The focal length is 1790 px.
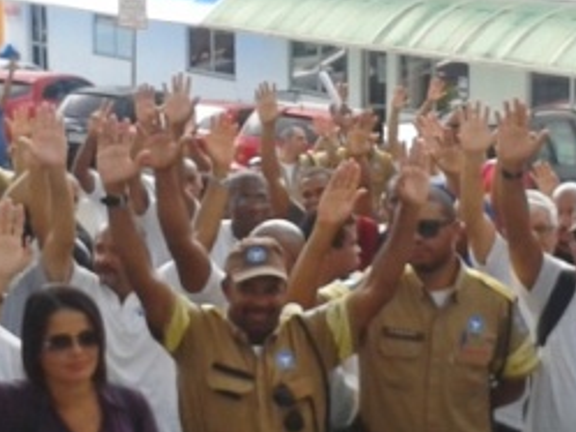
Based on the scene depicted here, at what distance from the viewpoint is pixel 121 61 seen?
3299cm

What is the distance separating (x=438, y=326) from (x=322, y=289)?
1.96ft

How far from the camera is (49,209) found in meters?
6.56

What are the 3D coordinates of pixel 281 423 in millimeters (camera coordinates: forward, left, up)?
(6081, 24, -699)

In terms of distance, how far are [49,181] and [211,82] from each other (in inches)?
951

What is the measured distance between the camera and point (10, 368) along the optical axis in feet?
19.5

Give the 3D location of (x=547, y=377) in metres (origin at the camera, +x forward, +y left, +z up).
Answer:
(6.89, -0.99, -0.61)

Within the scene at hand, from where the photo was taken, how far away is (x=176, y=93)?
843cm

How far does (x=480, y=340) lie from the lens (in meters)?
6.62

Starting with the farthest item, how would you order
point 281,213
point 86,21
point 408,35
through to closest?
point 86,21 → point 408,35 → point 281,213

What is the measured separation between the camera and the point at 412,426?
661 cm

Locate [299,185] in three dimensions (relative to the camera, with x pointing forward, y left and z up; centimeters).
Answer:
(963, -6, 16)

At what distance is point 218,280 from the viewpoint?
22.3 feet

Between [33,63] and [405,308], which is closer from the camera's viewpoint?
[405,308]

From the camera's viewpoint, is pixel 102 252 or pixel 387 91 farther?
pixel 387 91

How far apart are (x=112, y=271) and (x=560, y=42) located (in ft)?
51.2

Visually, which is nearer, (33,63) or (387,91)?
(387,91)

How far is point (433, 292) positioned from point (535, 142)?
0.87 m

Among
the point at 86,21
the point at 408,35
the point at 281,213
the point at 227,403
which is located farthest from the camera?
the point at 86,21

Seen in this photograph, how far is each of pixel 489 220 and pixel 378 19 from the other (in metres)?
18.0

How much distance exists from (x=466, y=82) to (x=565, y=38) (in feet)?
9.57

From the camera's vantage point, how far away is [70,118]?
21.8 meters

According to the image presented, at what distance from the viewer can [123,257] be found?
242 inches
